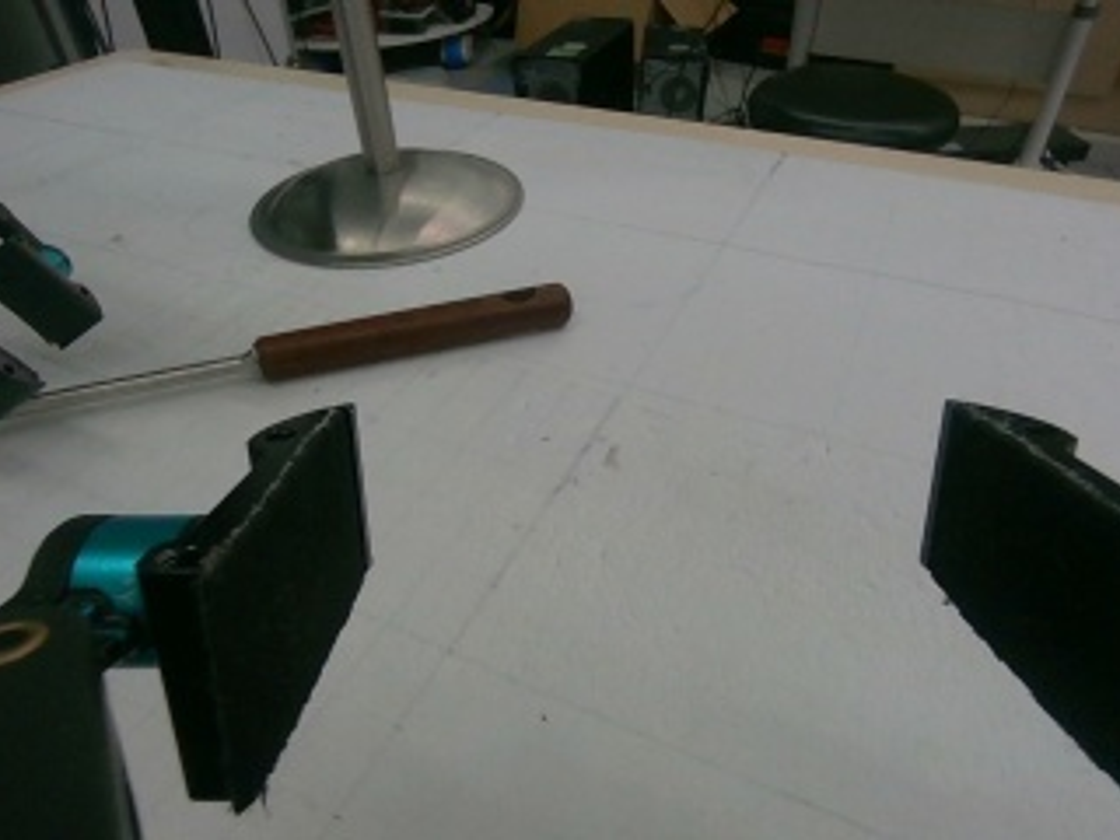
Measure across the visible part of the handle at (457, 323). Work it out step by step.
Real span ≈ 12.3 cm
Opposite edges: (259, 360), (569, 303)
Span in the image = √((569 − 259)² + (360 − 303)²) = 315 px
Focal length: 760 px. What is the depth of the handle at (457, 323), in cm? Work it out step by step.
Depth = focal length × real span / span in the image = 760 × 12.3 / 315 = 29.7 cm
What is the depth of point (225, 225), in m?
0.41
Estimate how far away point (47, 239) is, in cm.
39.9
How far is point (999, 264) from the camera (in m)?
0.35
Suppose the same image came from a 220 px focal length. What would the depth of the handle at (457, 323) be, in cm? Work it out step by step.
Depth = focal length × real span / span in the image = 220 × 12.3 / 315 = 8.6 cm
